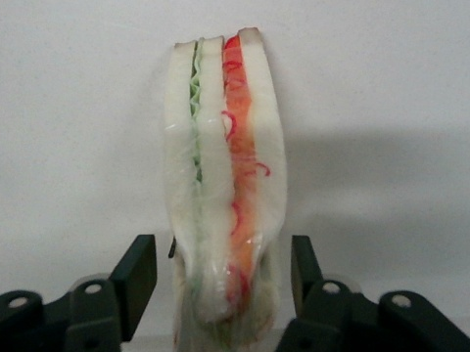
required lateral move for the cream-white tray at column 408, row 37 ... Right
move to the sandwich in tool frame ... Right 2mm, up 37mm, back 9mm
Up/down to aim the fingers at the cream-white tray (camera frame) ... Up
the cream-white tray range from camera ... 207mm
